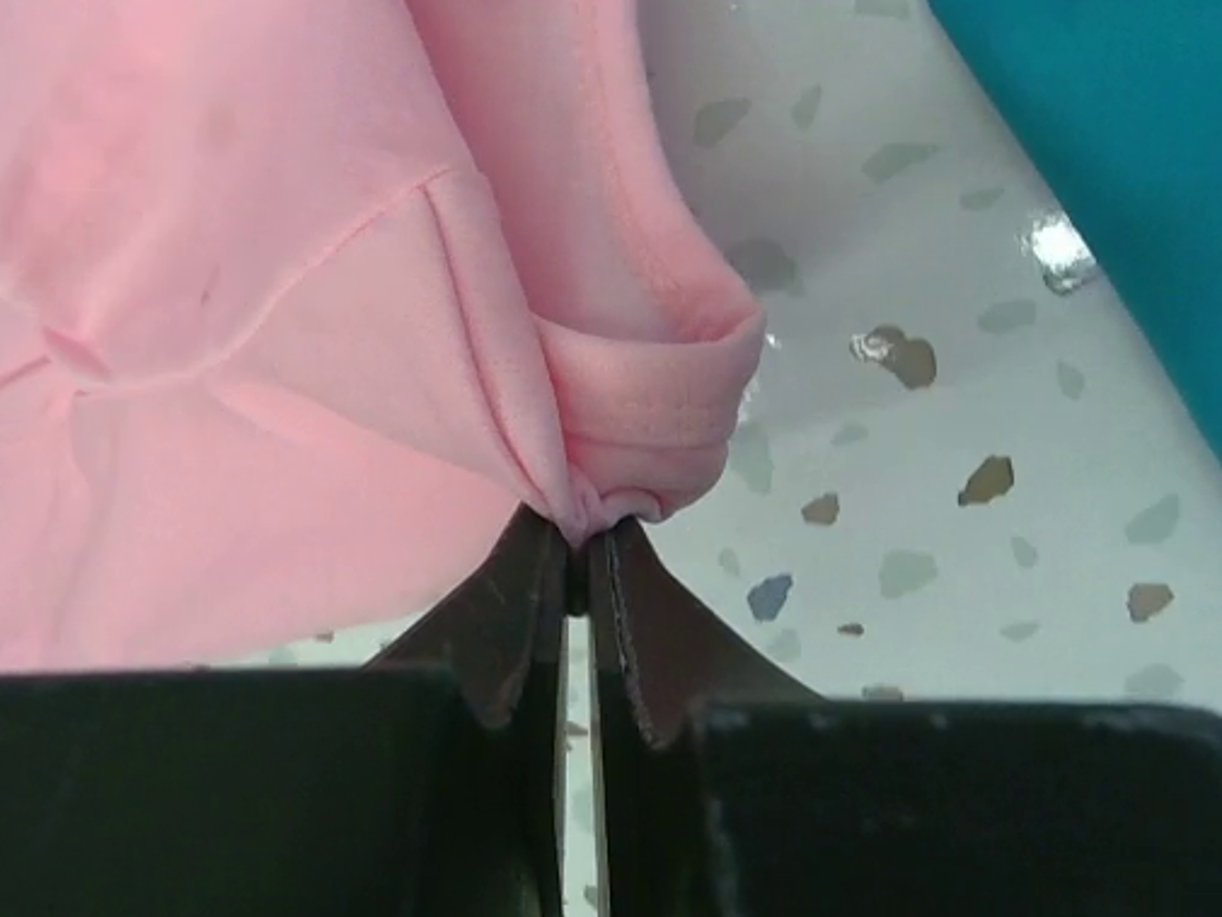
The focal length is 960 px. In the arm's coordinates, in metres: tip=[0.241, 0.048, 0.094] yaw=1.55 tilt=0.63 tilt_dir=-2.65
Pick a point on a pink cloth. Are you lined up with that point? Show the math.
Pink cloth: at (248, 250)
Where the gripper would land if lowered straight down: (706, 347)
Gap right in the picture ≈ -0.065 m
Gap up in the picture ≈ 0.034 m
Picture right, in the arm's axes = (cos(yaw), sin(yaw)) = (cos(1.55), sin(1.55)) = (0.021, 1.000)
Picture up, in the arm's axes = (-sin(yaw), cos(yaw)) = (-1.000, 0.021)
Move = gap right * picture right + gap up * picture up = -0.065 * (0.021, 1.000) + 0.034 * (-1.000, 0.021) = (-0.035, -0.064) m
Goal = tip + move = (0.241, 0.048) + (-0.035, -0.064) = (0.206, -0.016) m
Length of the move = sqrt((-0.035)^2 + (-0.064)^2) = 0.073 m
Lined up (within 0.02 m)? 0.073 >= 0.02, so no
